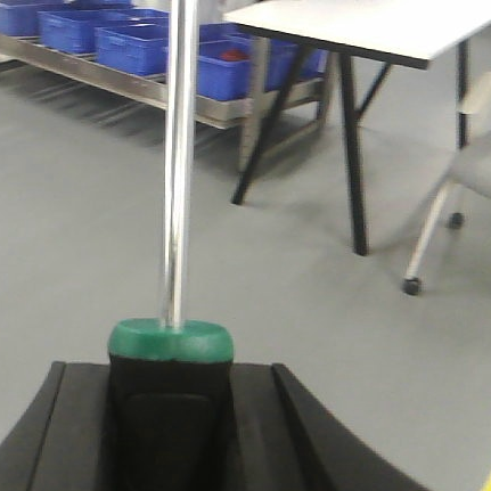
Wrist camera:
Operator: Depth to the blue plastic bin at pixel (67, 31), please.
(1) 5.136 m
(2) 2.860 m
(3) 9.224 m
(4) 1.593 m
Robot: 2
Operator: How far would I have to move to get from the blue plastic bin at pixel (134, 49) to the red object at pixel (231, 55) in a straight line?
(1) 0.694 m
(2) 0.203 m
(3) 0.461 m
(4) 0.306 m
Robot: 3
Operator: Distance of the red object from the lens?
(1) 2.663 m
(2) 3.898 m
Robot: 1
